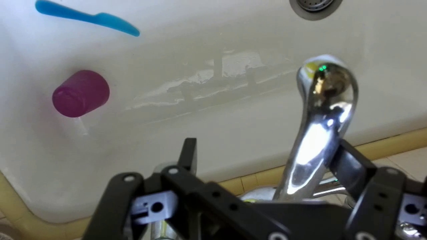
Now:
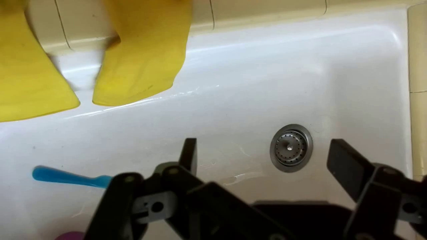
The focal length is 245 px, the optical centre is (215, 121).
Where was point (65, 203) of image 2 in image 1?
[72, 40]
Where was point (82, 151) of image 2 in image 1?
out of view
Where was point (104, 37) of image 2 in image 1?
out of view
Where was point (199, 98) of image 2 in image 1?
out of view
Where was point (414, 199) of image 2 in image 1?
on the gripper
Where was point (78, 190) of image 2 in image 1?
[81, 28]
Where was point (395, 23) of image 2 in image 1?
out of view
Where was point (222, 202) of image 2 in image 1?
on the gripper
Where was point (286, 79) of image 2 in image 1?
out of view
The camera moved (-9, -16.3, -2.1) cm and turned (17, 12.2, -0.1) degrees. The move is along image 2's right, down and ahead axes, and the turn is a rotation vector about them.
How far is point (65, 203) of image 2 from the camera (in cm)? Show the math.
Match in image 1: (72, 40)
Lens distortion: small
Without the rotation = (72, 40) rotated by (-17, -12.2, 0.1) degrees = (2, 109)
Shift in y = 109 - 203 = -94 px
Pixels from centre = 109 - 121 = -12 px
Depth = (focal length * move down - pixels from centre * move ahead) / shift = (245 * (-16.3) - (-12) * (-2.1)) / (-94) = (-3993.5 - 25.2) / (-94) = -4018.7 / (-94) = 42.8 cm
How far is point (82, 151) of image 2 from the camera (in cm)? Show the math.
Match in image 1: out of view, so can't triangulate
Estimated depth ~ 42.6 cm
